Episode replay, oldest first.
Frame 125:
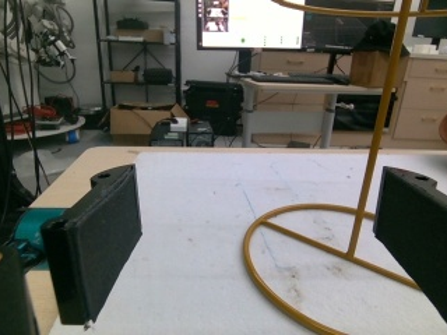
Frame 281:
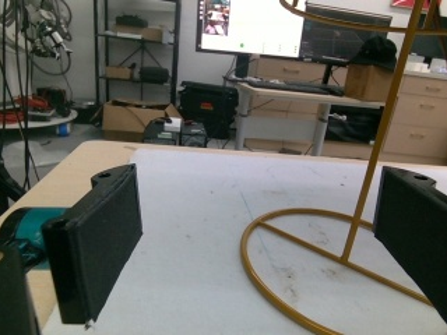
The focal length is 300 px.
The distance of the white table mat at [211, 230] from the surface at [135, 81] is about 2.93 m.
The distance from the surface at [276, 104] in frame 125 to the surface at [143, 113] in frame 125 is 1.15 m.
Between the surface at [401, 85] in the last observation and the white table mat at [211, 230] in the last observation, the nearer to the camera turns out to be the white table mat at [211, 230] in the last observation.
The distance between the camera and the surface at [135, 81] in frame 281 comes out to 2.93 m.
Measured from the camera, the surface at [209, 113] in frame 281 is 2.75 m away.
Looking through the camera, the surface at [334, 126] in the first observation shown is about 2.87 m away.
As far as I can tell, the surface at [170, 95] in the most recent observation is 3.12 m from the camera.
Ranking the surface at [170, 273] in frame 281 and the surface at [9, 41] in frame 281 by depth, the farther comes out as the surface at [9, 41] in frame 281.
